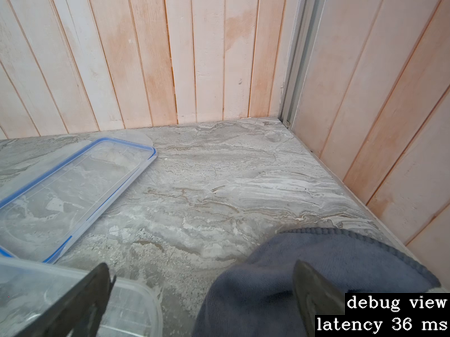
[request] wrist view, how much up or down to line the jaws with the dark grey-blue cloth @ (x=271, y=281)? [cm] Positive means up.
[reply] -3.9
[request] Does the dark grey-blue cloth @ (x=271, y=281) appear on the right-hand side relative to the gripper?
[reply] yes
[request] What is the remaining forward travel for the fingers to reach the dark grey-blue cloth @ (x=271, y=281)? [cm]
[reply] 2.3
